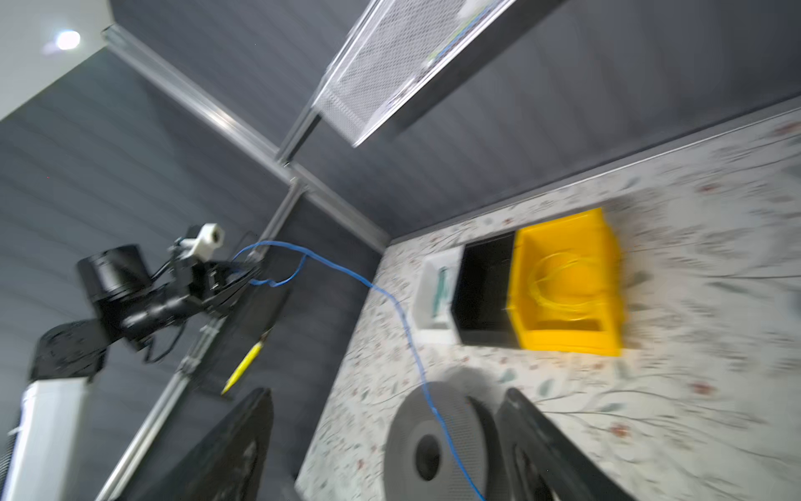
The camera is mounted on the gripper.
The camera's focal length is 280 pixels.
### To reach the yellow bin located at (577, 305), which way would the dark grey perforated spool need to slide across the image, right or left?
right

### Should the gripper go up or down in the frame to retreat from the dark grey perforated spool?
up

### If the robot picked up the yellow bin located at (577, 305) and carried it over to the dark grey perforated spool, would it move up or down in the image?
down

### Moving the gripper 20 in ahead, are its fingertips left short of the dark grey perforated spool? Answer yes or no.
no

